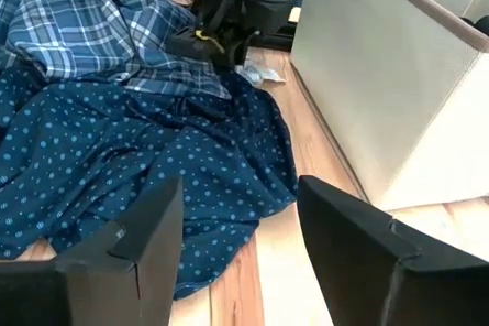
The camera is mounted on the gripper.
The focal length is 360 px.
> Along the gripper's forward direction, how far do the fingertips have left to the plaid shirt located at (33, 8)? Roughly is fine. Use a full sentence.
Only counting the approach direction, the plaid shirt is forward of the fingertip plane by 12 inches.
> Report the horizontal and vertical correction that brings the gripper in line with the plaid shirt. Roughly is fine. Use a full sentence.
Lining up the fingers on the plaid shirt means moving them 8 inches left and 2 inches up.
